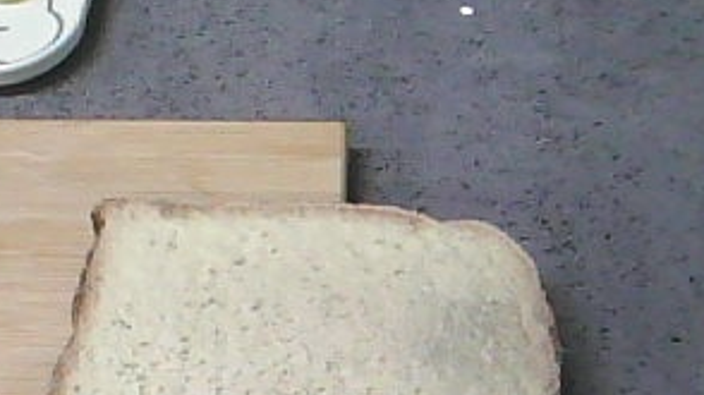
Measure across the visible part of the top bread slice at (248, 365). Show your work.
Physical size ≈ 13.6 cm
Opposite edges: (59, 364), (557, 368)
Size in the image = √((557 - 59)² + (368 - 364)²) = 498 px
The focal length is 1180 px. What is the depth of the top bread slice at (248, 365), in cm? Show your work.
Distance = focal length × physical size / size in the image = 1180 × 13.6 / 498 = 32.2 cm
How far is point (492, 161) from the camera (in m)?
0.422
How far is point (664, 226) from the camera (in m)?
0.393
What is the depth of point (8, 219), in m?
0.398
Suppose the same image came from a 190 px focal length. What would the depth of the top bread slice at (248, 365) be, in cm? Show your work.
Distance = focal length × physical size / size in the image = 190 × 13.6 / 498 = 5.2 cm
